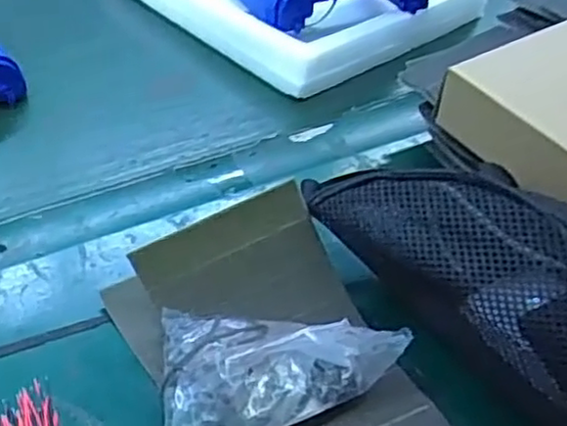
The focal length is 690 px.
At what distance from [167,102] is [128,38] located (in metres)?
0.13

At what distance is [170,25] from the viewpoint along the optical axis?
0.77 metres

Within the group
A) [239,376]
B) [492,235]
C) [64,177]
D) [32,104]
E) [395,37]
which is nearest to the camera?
[239,376]

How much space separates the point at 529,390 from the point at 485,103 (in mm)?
206

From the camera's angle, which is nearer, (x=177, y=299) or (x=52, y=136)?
(x=177, y=299)

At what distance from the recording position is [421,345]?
0.47m

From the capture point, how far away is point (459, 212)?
45.8cm

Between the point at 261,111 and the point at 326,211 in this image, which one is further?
the point at 261,111

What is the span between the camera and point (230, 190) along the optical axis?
0.58 metres

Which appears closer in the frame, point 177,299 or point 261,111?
point 177,299

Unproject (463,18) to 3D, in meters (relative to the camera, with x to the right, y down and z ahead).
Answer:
(0.180, -0.204, 0.804)

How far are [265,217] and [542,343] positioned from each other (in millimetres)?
172

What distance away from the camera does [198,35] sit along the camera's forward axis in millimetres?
752

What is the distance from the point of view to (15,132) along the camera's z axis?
610 millimetres

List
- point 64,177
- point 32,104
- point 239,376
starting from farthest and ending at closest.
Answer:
point 32,104, point 64,177, point 239,376

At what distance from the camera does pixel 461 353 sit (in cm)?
45.7

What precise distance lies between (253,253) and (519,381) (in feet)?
0.56

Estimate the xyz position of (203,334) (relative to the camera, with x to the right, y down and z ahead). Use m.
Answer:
(-0.049, 0.074, 0.422)

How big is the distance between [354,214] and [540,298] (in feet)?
0.36

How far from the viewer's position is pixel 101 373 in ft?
1.43

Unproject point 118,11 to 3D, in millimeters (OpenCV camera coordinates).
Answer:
(-190, -234, 788)

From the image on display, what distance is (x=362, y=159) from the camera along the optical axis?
0.62 metres

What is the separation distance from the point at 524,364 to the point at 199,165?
29.1cm
